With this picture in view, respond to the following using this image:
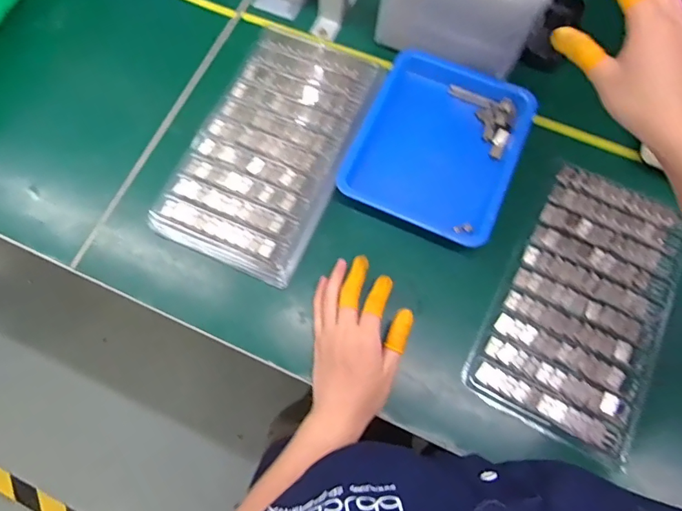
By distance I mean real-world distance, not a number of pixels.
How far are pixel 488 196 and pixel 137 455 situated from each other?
107.7cm

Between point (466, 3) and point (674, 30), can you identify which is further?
point (466, 3)

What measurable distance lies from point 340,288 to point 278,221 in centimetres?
9.8

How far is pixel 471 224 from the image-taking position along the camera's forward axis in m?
0.531

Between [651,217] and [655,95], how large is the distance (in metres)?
0.220

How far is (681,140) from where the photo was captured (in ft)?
1.221

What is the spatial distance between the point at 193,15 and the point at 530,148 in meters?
0.537

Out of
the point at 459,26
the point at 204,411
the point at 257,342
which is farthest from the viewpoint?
the point at 204,411

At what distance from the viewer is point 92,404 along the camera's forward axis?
1161mm

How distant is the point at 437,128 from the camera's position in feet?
1.921

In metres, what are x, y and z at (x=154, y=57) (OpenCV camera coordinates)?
(-0.305, -0.324, 0.748)

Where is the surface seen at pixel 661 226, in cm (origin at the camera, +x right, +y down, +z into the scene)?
(35.0, -3.2, 54.9)

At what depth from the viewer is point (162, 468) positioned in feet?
3.807

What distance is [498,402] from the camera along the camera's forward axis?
18.73 inches

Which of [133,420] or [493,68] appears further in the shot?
[133,420]

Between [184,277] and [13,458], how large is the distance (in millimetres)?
727

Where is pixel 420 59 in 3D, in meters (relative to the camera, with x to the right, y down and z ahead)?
(0.096, -0.239, 0.585)

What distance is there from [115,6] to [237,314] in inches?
21.43

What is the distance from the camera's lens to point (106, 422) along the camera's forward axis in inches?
45.41

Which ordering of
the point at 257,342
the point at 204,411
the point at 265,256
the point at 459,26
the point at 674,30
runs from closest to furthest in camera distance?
1. the point at 674,30
2. the point at 265,256
3. the point at 459,26
4. the point at 257,342
5. the point at 204,411

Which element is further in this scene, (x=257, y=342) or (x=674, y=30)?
(x=257, y=342)

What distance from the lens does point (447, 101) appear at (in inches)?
23.46

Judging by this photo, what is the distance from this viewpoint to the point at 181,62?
760mm
